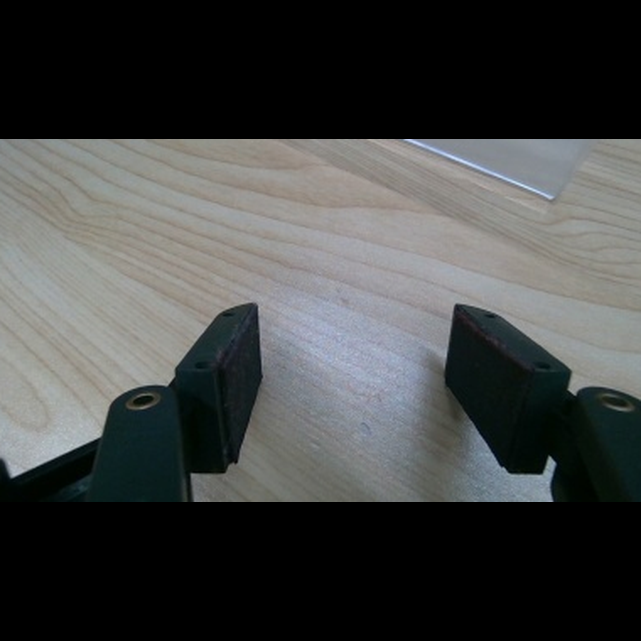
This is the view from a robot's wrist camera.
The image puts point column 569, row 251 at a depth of 13.2 cm.
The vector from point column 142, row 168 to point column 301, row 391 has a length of 11.9 cm.
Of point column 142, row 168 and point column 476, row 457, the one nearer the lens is point column 476, row 457.
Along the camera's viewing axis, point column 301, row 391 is 10.8 cm out.
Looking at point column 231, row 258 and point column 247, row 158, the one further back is point column 247, row 158.
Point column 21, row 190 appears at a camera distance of 14.9 cm.
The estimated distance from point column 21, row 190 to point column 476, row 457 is 19.3 cm.
